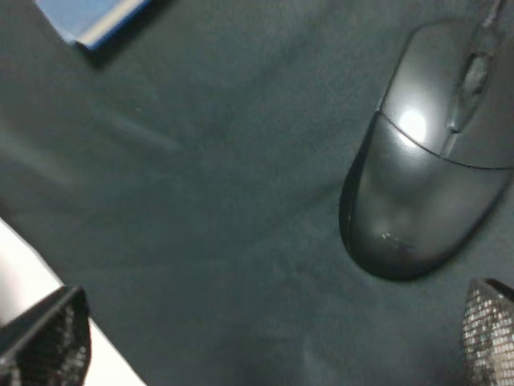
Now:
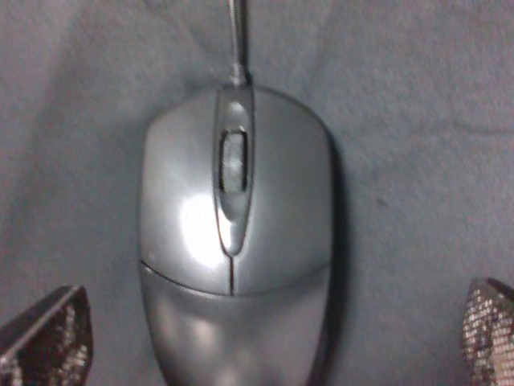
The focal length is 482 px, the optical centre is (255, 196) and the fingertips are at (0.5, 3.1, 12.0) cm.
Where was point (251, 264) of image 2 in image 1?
[465, 143]
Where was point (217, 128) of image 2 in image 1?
[470, 46]
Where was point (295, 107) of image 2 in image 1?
out of view
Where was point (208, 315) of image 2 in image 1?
[414, 162]
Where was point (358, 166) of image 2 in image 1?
out of view
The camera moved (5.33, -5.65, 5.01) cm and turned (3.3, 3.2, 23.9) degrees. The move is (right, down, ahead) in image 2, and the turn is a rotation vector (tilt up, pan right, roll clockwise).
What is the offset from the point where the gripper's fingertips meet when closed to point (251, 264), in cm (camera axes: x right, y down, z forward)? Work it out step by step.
Match in image 1: (465, 143)
Lens distortion: small
Corrected for the turn = (465, 143) rotated by (-3.3, -3.2, -23.9) degrees = (400, 98)
Parallax in y = 98 − 264 = -166 px
Pixels from centre = 98 − 196 = -98 px
Depth = (focal length × move down − pixels from centre × move ahead) / parallax = (482 × (-5.65) − (-98) × 5.01) / (-166) = (-2723.3 − (-490.98)) / (-166) = -2232.32 / (-166) = 13.4 cm
Right of the camera = (x − centre x) × depth / focal length = (251 − 255) × 13.4 / 482 = -0.1 cm
Down from the camera = (y − centre y) × depth / focal length = (264 − 196) × 13.4 / 482 = 1.9 cm
From the fingertips = (right, down, depth) − fingertips = (-0.1, 1.9, 13.4) − (0.5, 3.1, 12.0) = (-0.6, -1.2, 1.4) cm
Between the fingers? no
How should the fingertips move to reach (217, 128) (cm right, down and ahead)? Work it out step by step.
Match in image 1: (470, 46)
Lens distortion: small
Corrected for the turn = (470, 46) rotated by (-3.3, -3.2, -23.9) degrees = (365, 12)
Parallax in x = 365 − 217 = 148 px
Pixels from centre = 365 − 255 = 110 px
Depth = (focal length × move right − pixels from centre × move ahead) / parallax = (482 × 5.33 − 110 × 5.01) / 148 = (2569.06 − 551.1) / 148 = 2017.96 / 148 = 13.6 cm
Right of the camera = (x − centre x) × depth / focal length = (217 − 255) × 13.6 / 482 = -1.1 cm
Down from the camera = (y − centre y) × depth / focal length = (128 − 196) × 13.6 / 482 = -1.9 cm
From the fingertips = (right, down, depth) − fingertips = (-1.1, -1.9, 13.6) − (0.5, 3.1, 12.0) = (-1.6, -5.0, 1.6) cm
Between the fingers? no
